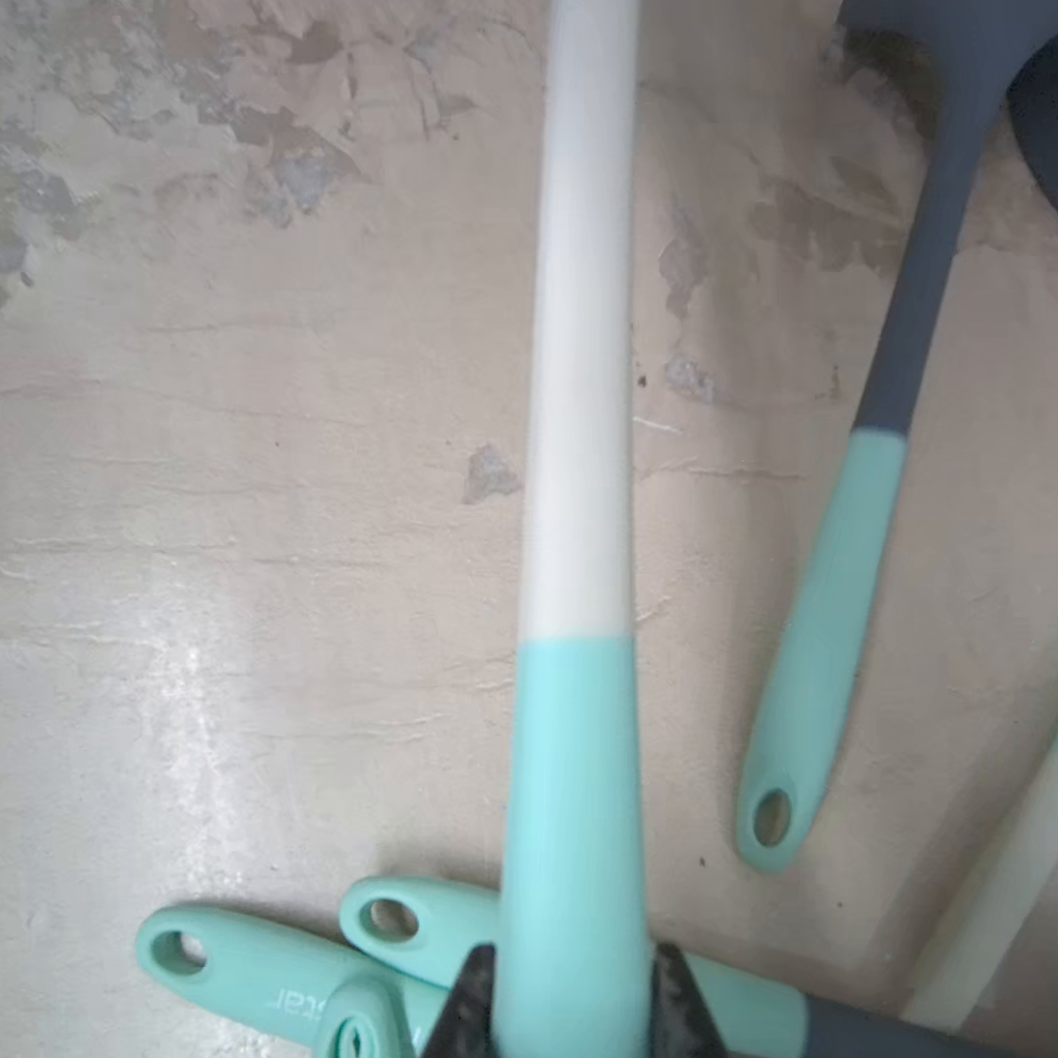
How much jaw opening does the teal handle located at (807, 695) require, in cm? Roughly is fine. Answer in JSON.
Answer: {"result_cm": 2}
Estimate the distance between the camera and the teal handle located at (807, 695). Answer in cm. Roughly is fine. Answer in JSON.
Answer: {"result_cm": 19}
